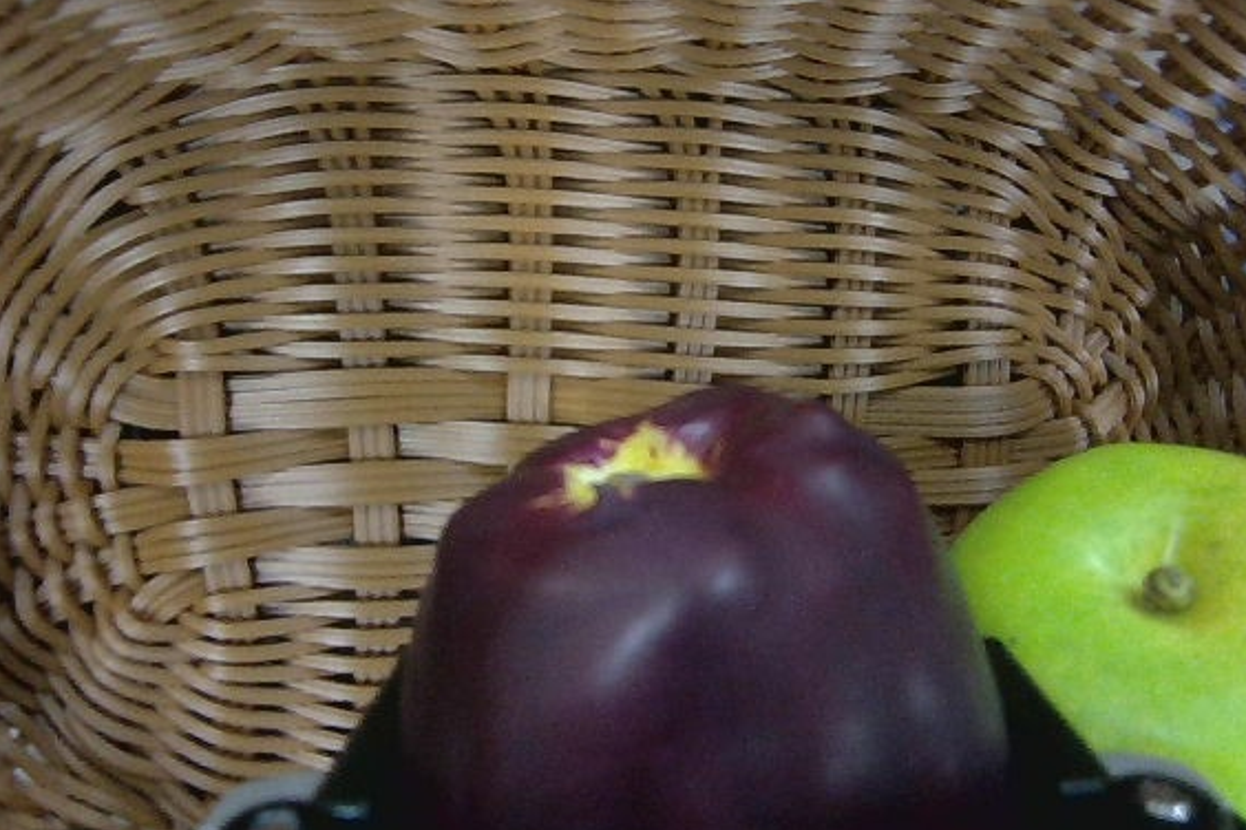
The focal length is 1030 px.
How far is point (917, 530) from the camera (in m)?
0.138
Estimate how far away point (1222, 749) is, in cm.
15.6
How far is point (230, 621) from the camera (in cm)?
20.4
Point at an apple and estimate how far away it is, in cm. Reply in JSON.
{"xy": [694, 630], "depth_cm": 11.4}
